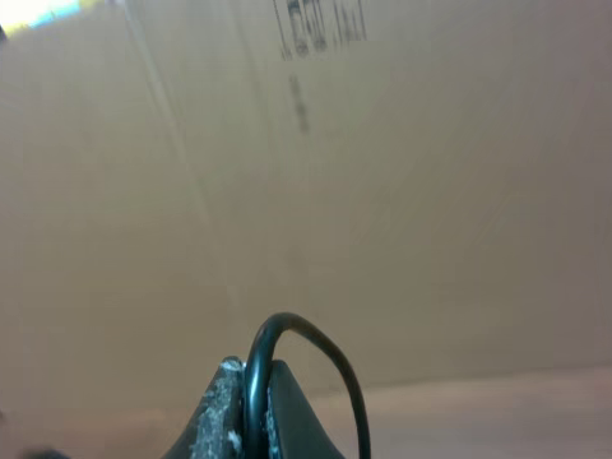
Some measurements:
Prompt: Camera-to-pixel 384,102 range? In mm, please.
Response: 562

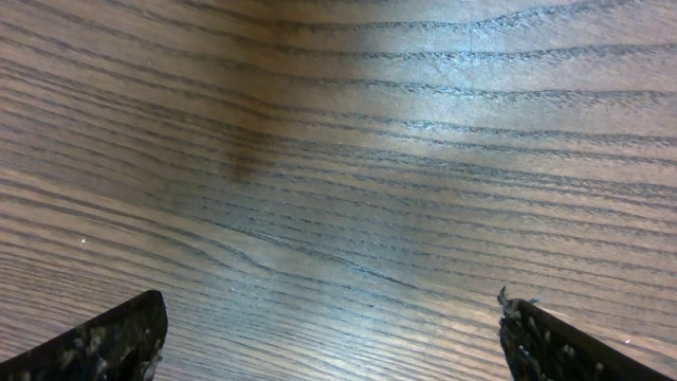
Prompt: Camera-to-pixel 131,357 range? In mm, please.
Response: 80

